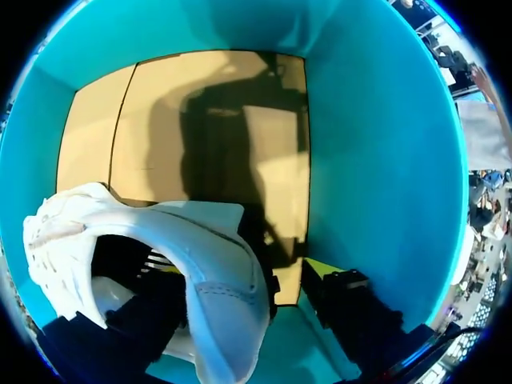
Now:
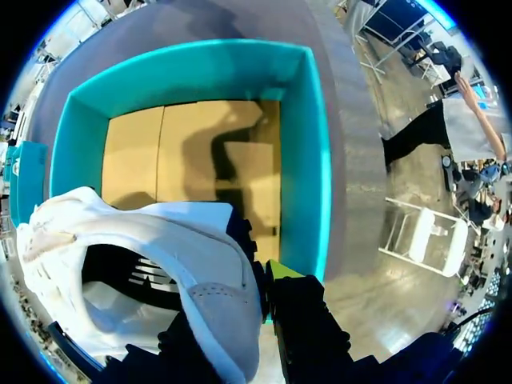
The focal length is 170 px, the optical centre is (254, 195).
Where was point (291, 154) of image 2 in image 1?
[335, 120]
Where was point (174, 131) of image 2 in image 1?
[143, 94]
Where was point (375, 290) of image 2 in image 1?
hidden
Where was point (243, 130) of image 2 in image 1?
[247, 87]
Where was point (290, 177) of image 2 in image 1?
[334, 161]
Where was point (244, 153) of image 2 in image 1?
[247, 121]
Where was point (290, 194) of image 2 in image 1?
[333, 193]
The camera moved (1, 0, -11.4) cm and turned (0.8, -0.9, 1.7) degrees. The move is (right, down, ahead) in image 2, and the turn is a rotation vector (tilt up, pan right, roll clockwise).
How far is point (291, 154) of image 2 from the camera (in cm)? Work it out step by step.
In image 1: (335, 120)
Lens distortion: too large to triangulate
Estimated depth ≈ 21.8 cm
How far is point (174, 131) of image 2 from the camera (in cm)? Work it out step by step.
In image 1: (143, 94)
Lens distortion: too large to triangulate
Estimated depth ≈ 25.2 cm
